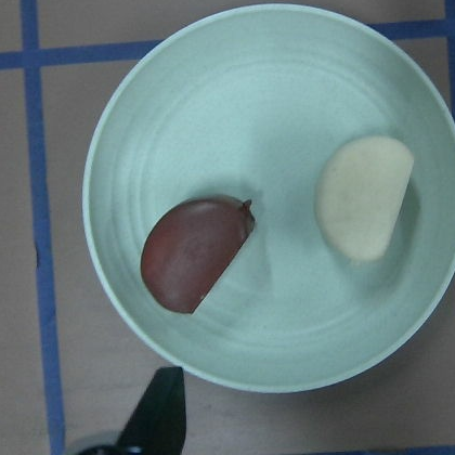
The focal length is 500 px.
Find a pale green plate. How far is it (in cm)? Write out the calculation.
Pixel: (238, 108)
Opposite edges: (275, 4), (275, 391)
Size in the image = 391 - 4 = 387 px
Real size ≈ 19.6 cm
Distance from the camera = focal length × real size / size in the image = 500 × 19.6 / 387 = 25.3 cm
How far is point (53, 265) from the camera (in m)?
0.279
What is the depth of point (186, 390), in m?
0.280
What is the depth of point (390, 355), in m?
0.278
